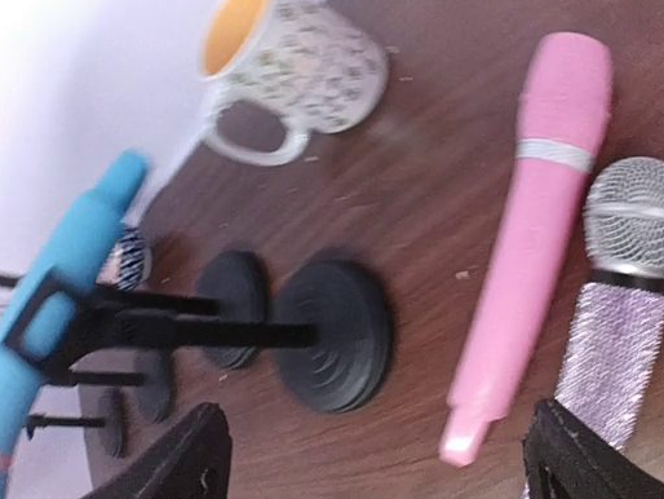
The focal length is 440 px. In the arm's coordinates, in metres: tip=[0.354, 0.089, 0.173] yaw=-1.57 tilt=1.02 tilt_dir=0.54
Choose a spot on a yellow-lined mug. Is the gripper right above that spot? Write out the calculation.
Yellow-lined mug: pixel (280, 53)
Going straight down, the gripper lands at: (565, 384)
Error right in the picture ≈ -0.104 m
Error up in the picture ≈ 0.197 m
Picture right, in the arm's axes = (cos(yaw), sin(yaw)) = (cos(-1.57), sin(-1.57)) = (0.001, -1.000)
Picture up, in the arm's axes = (-sin(yaw), cos(yaw)) = (1.000, 0.001)
Move = error right × picture right + error up × picture up = -0.104 × (0.001, -1.000) + 0.197 × (1.000, 0.001) = (0.197, 0.104) m
New position = tip + move = (0.354, 0.089) + (0.197, 0.104) = (0.551, 0.193) m
Length of the move = √(0.197² + 0.104²) = 0.223 m
Lined up (within 0.02 m)? 0.223 ≥ 0.02, so no
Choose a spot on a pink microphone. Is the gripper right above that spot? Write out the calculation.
Pink microphone: pixel (565, 100)
Going straight down, the gripper lands at: (565, 384)
Error right in the picture ≈ 0.035 m
Error up in the picture ≈ 0.132 m
Picture right, in the arm's axes = (cos(yaw), sin(yaw)) = (cos(-1.57), sin(-1.57)) = (0.001, -1.000)
Picture up, in the arm's axes = (-sin(yaw), cos(yaw)) = (1.000, 0.001)
Move = error right × picture right + error up × picture up = 0.035 × (0.001, -1.000) + 0.132 × (1.000, 0.001) = (0.132, -0.035) m
New position = tip + move = (0.354, 0.089) + (0.132, -0.035) = (0.486, 0.054) m
Length of the move = √(0.132² + (-0.035)²) = 0.137 m
Lined up (within 0.02 m)? 0.137 ≥ 0.02, so no
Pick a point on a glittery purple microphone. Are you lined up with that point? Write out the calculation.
Glittery purple microphone: pixel (640, 203)
Going straight down, the gripper lands at: (565, 384)
Error right in the picture ≈ 0.057 m
Error up in the picture ≈ 0.070 m
Picture right, in the arm's axes = (cos(yaw), sin(yaw)) = (cos(-1.57), sin(-1.57)) = (0.001, -1.000)
Picture up, in the arm's axes = (-sin(yaw), cos(yaw)) = (1.000, 0.001)
Move = error right × picture right + error up × picture up = 0.057 × (0.001, -1.000) + 0.070 × (1.000, 0.001) = (0.070, -0.057) m
New position = tip + move = (0.354, 0.089) + (0.070, -0.057) = (0.424, 0.032) m
Length of the move = √(0.070² + (-0.057)²) = 0.090 m
Lined up (within 0.02 m)? 0.090 ≥ 0.02, so no
